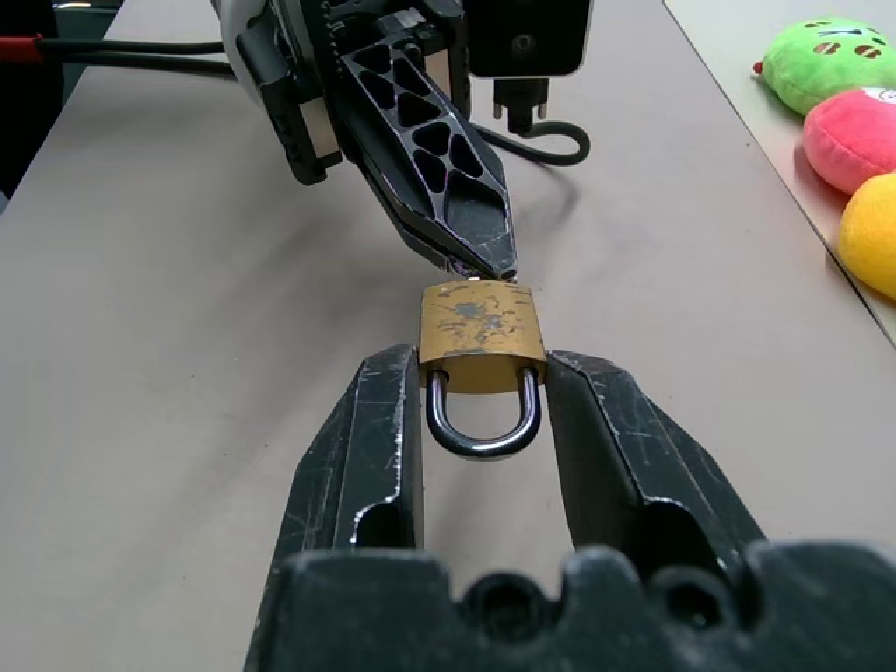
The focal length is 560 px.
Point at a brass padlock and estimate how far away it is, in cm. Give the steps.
Pixel: (480, 332)
Edges: (420, 337), (541, 337)
Size in the image = 541 - 420 = 121 px
True size ≈ 2.2 cm
Depth = focal length × true size / size in the image = 560 × 2.2 / 121 = 10.2 cm
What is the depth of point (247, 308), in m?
0.200
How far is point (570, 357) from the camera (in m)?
0.097
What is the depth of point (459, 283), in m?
0.111
